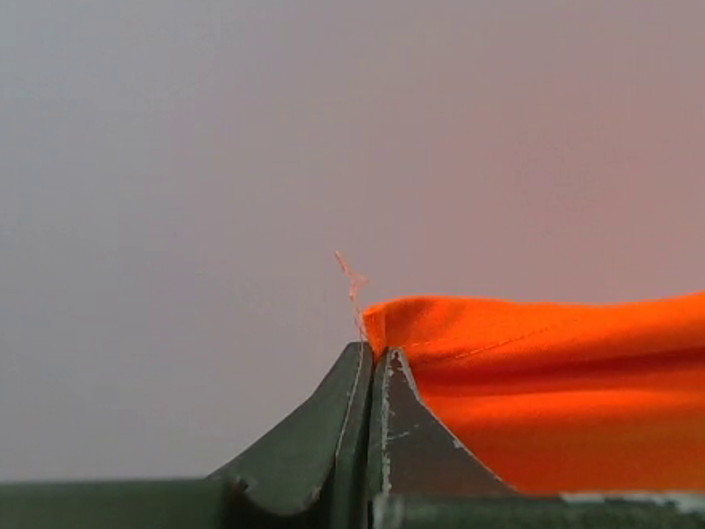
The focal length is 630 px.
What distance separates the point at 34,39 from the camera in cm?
42.1

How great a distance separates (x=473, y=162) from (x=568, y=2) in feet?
0.442

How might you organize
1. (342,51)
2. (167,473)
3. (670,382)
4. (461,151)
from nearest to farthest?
(670,382) < (342,51) < (461,151) < (167,473)

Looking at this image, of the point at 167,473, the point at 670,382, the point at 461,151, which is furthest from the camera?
the point at 167,473

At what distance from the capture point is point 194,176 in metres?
0.450

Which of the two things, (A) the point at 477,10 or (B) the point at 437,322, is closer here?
(B) the point at 437,322

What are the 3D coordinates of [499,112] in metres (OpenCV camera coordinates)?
(0.111, -0.115, 0.462)

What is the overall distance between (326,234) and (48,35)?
8.85 inches

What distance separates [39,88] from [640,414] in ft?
1.386

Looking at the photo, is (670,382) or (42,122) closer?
(670,382)

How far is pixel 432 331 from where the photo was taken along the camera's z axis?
0.163 meters

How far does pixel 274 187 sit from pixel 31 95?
6.67 inches

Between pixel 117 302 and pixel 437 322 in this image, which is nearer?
pixel 437 322

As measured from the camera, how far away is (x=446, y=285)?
49.4 cm

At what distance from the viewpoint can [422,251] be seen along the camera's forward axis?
0.482m

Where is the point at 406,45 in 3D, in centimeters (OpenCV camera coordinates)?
(3.9, -15.6, 43.8)

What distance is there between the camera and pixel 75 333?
47.7 cm

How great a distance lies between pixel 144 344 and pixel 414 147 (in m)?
0.250

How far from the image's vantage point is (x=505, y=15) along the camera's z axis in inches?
17.37

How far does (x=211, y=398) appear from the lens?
0.496 m

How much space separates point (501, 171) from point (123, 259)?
0.288 m

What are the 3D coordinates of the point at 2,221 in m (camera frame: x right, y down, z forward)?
(-0.242, -0.030, 0.453)

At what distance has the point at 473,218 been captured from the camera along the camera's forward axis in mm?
480
